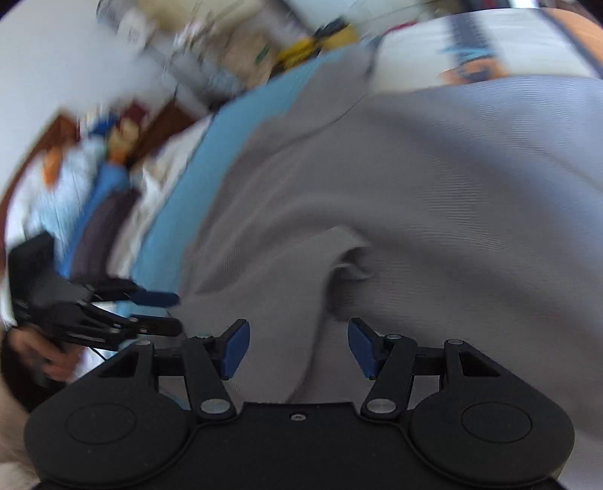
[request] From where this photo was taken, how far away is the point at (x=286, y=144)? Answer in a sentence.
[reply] The point at (x=286, y=144) is at a depth of 0.334 m.
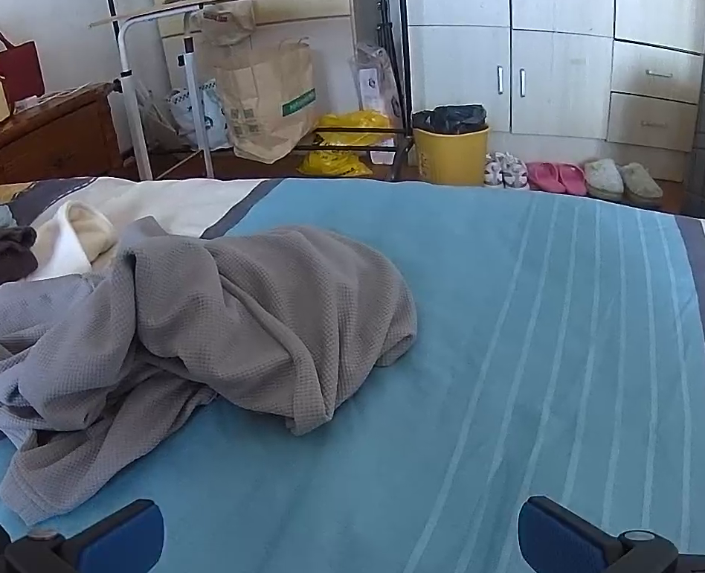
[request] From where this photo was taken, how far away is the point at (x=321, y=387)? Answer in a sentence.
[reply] The point at (x=321, y=387) is at a depth of 0.328 m.
